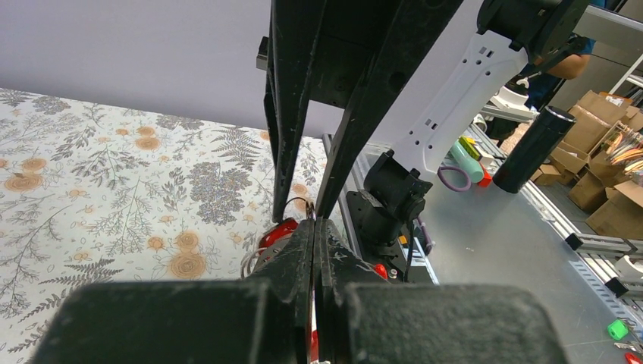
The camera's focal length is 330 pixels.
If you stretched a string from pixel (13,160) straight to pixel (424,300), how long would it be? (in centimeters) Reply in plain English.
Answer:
~64.0cm
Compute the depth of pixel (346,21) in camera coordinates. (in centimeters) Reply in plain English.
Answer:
About 12.8cm from the camera.
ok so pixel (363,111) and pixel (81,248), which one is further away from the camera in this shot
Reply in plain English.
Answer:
My answer is pixel (81,248).
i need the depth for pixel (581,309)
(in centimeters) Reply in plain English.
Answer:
About 54.9cm from the camera.
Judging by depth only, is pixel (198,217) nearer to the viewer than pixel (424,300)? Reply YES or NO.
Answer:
NO
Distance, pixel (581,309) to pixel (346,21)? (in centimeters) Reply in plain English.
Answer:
It comes to 66.3cm.
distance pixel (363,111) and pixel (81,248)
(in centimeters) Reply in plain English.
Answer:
Close to 42.1cm.
